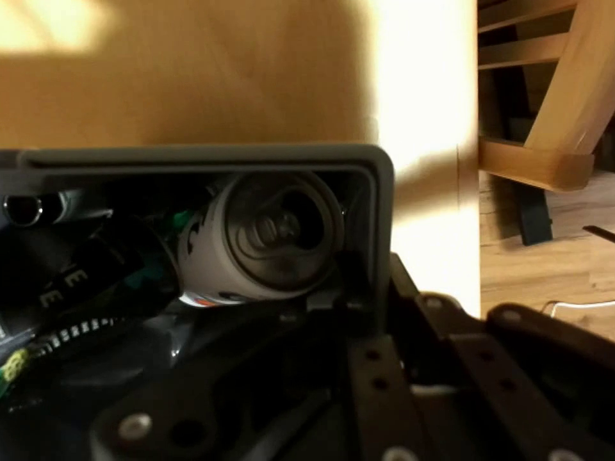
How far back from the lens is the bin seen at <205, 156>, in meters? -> 0.139
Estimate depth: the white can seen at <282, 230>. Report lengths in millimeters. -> 193
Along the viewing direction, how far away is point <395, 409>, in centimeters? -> 8.1
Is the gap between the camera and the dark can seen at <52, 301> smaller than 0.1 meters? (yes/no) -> No
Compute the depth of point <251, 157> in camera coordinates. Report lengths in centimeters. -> 13.9
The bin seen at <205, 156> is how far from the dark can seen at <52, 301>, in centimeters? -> 12.7
